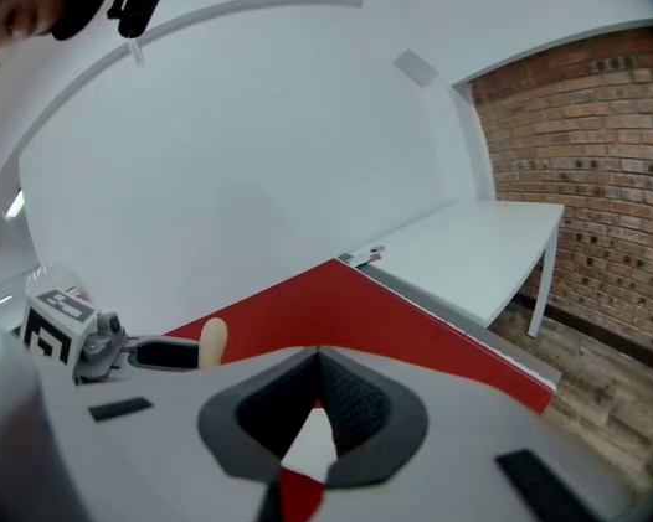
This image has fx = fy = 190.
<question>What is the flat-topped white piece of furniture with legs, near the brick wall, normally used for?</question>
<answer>It is normally used for putting things on or working at.</answer>
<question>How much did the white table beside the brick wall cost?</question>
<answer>Can't tell from the photo</answer>
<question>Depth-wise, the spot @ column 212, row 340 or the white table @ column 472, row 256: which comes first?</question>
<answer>the spot @ column 212, row 340</answer>
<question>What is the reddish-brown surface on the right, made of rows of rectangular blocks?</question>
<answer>A brick wall</answer>
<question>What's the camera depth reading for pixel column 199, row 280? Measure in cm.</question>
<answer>72.7 cm</answer>
